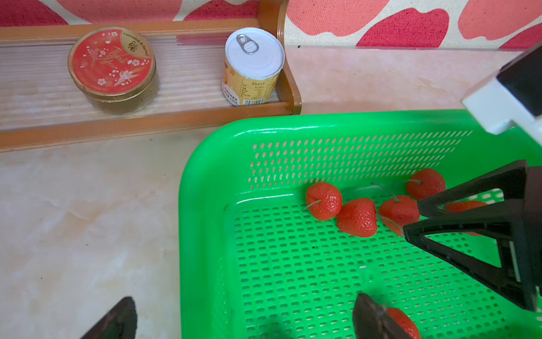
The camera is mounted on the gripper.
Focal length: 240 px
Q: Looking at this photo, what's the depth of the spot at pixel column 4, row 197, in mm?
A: 223 mm
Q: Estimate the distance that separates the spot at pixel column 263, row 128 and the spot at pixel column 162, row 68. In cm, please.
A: 22.3 cm
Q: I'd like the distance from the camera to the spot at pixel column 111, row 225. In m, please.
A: 0.238 m
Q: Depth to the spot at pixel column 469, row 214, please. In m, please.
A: 0.191 m
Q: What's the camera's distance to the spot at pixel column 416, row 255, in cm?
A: 29.5 cm
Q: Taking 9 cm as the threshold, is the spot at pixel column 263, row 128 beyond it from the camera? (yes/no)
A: yes
